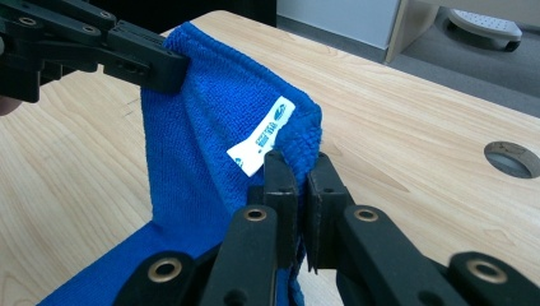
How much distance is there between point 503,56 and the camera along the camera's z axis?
1.411 metres

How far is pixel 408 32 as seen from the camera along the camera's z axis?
1.441 m

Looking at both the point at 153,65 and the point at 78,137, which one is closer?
the point at 153,65

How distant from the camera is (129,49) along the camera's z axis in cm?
13.6

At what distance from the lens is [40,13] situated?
0.391 feet

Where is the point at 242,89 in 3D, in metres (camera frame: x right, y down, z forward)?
(-0.011, -0.027, 0.118)

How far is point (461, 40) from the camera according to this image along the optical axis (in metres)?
1.551

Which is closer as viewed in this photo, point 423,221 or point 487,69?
point 423,221

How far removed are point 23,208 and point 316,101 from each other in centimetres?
33.4

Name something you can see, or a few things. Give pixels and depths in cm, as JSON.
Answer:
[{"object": "white label", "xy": [261, 137], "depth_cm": 10.1}, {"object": "blue cloth", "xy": [204, 147], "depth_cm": 12.9}]

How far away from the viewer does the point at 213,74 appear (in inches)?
5.53

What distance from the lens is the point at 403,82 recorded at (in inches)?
14.68

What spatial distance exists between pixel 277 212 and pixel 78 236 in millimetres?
249

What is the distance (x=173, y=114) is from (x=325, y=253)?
0.115 meters

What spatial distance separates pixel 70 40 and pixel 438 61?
166.9 centimetres

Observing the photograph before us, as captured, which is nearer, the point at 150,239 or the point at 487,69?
the point at 150,239

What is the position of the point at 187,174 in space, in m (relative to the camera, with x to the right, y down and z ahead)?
(-0.047, 0.012, 0.160)

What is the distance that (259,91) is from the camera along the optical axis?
0.112m
